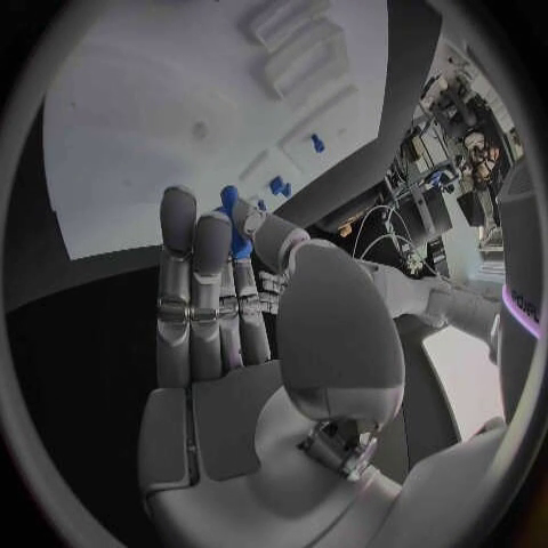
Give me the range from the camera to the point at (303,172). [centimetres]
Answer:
Close to 25.5 centimetres.
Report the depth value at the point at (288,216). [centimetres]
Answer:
The depth is 46.1 centimetres.
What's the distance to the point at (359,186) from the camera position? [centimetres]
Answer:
Close to 47.7 centimetres.
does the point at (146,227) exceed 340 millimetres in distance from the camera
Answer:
No
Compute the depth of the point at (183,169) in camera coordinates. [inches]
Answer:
The depth is 5.2 inches.
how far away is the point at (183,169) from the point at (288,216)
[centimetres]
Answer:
About 36.6 centimetres.
